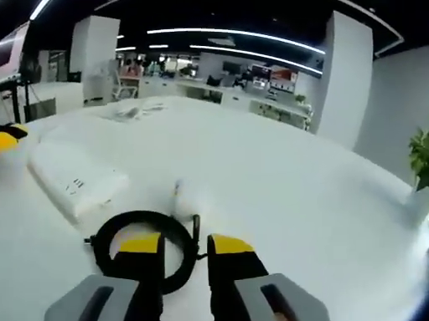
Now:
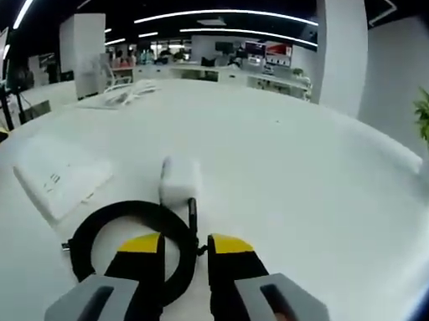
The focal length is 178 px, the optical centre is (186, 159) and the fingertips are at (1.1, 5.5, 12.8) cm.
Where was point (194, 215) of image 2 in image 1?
[197, 229]
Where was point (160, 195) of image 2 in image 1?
[171, 209]
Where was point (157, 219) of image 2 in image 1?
[166, 228]
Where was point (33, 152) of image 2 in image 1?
[52, 154]
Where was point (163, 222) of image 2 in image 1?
[171, 231]
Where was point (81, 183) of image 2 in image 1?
[102, 190]
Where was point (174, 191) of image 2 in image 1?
[184, 207]
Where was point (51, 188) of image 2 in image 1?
[74, 191]
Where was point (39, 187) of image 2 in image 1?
[61, 188]
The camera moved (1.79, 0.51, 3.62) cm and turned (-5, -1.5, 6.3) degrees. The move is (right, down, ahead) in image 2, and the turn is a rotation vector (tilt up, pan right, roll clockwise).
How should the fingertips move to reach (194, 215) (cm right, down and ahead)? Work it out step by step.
In image 1: (197, 229)
Lens distortion: too large to triangulate
Estimated depth ≈ 12.4 cm
Right of the camera ≈ 0.6 cm
Down from the camera ≈ 4.1 cm
From the fingertips = (right, down, depth) - fingertips = (0.6, 4.1, 12.4) - (1.1, 5.5, 12.8) = (-0.5, -1.4, -0.4) cm
Between the fingers? maybe
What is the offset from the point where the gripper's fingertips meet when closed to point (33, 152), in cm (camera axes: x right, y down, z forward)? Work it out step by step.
In image 1: (52, 154)
Lens distortion: too large to triangulate
Estimated depth ≈ 18.9 cm
Right of the camera ≈ -22.4 cm
Down from the camera ≈ -1.0 cm
From the fingertips = (right, down, depth) - fingertips = (-22.4, -1.0, 18.9) - (1.1, 5.5, 12.8) = (-23.5, -6.5, 6.1) cm
Between the fingers? no
